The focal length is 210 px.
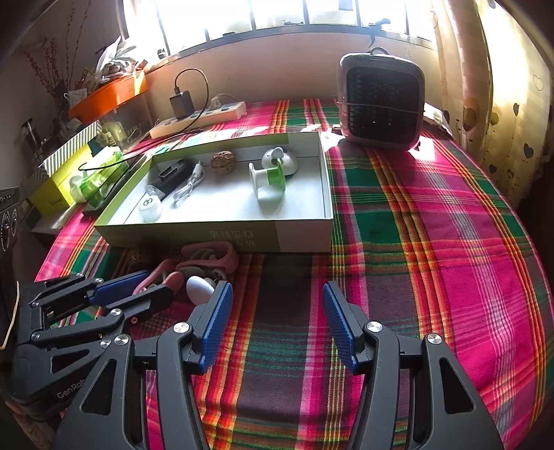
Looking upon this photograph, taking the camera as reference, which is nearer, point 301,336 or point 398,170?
point 301,336

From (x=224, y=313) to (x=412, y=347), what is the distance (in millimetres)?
89

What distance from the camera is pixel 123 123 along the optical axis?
0.44m

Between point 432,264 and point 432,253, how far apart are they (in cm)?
1.2

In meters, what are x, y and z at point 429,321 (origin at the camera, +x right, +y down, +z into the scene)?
(0.104, 0.060, 0.107)

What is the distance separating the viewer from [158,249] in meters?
0.18

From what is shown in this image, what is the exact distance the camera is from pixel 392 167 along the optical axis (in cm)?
22.2

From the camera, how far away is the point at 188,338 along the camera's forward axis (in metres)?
0.07

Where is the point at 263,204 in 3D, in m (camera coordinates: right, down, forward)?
(-0.011, -0.027, 0.203)

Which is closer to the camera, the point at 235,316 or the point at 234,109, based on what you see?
the point at 235,316

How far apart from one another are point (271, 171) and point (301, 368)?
0.16 m

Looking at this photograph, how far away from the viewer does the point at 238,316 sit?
134mm

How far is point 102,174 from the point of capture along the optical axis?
31.1cm

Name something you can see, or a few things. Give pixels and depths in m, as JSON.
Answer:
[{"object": "plaid cloth", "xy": [433, 225], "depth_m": 0.158}]

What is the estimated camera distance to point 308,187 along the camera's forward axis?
0.21 m

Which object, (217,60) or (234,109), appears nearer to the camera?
(234,109)

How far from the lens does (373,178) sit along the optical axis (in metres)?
0.21

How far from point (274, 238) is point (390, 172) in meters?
0.17
